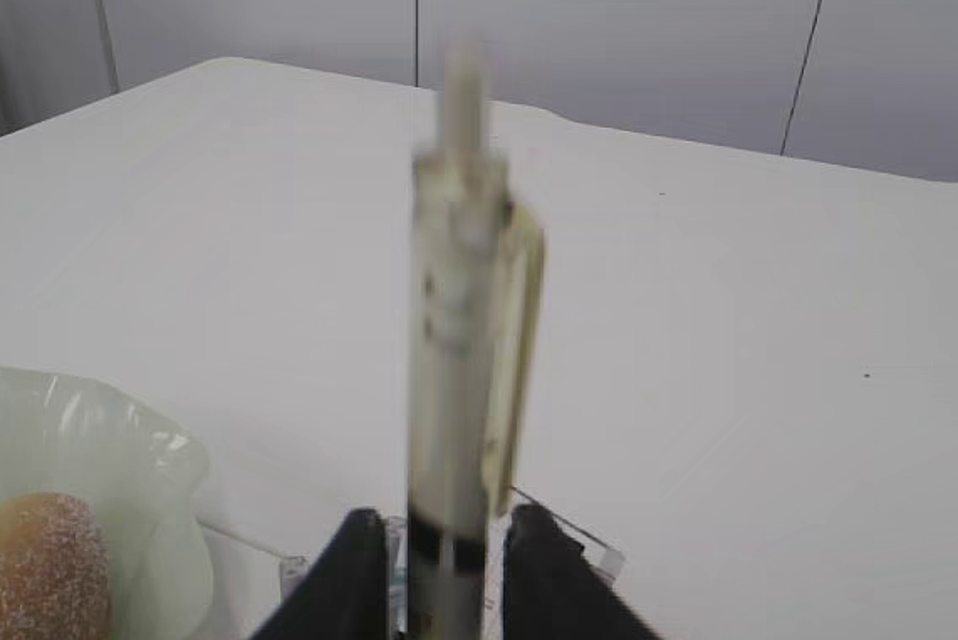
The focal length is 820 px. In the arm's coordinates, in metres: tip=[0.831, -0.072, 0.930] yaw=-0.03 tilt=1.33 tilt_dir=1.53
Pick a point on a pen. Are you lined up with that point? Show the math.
Pen: at (457, 409)
Spot straight below the gripper: (439, 530)
Error right in the image: about 0.001 m
Error up in the image: about -0.005 m (measured in the arm's xy plane; from this camera angle, the point appears above the landing spot)
Image right, in the arm's axes = (cos(yaw), sin(yaw)) = (cos(-0.03), sin(-0.03)) = (1.000, -0.030)
Image up, in the arm's axes = (-sin(yaw), cos(yaw)) = (0.030, 1.000)
Move = error right * image right + error up * image up = 0.001 * (1.000, -0.030) + (-0.005) * (0.030, 1.000) = (0.001, -0.005) m
Target = tip + move = (0.831, -0.072) + (0.001, -0.005) = (0.832, -0.077) m
Length of the move = sqrt(0.001^2 + (-0.005)^2) = 0.005 m
Lined up (within 0.02 m)? 0.005 < 0.02, so yes
